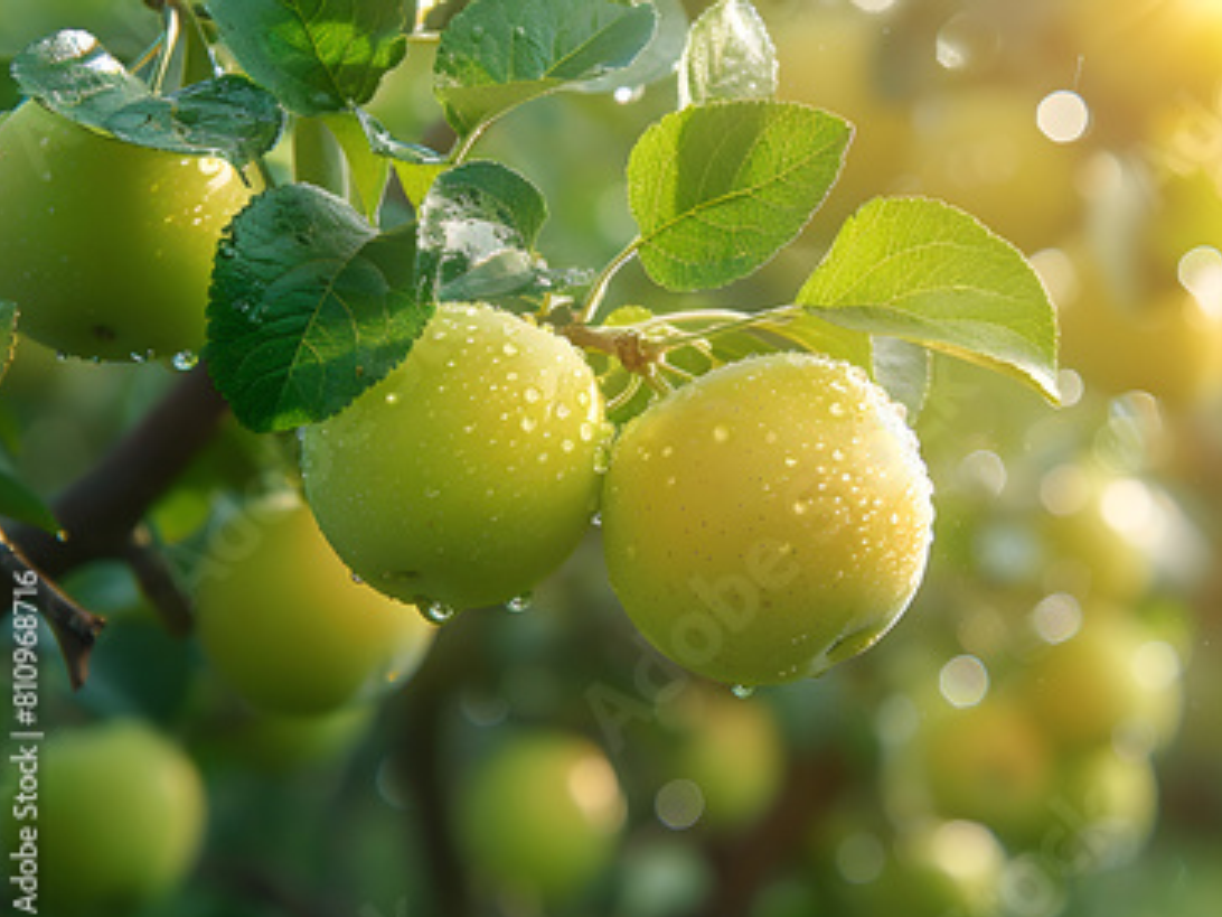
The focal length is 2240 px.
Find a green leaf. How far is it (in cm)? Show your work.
Location: (142, 109)
Endpoints: (11, 65), (280, 136)
Span in pixels = sqrt((280 - 11)^2 + (136 - 65)^2) = 278 px
Actual span ≈ 5.2 cm
Distance = focal length * actual span / span in pixels = 2240 * 5.2 / 278 = 41.9 cm
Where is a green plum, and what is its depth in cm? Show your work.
Location: (767, 518)
Endpoints: (642, 629), (898, 408)
Span in pixels = sqrt((898 - 642)^2 + (629 - 408)^2) = 338 px
Actual span ≈ 6.5 cm
Distance = focal length * actual span / span in pixels = 2240 * 6.5 / 338 = 43.1 cm
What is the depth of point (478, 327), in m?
0.434
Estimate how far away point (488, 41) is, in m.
0.430
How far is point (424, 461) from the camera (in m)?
0.425
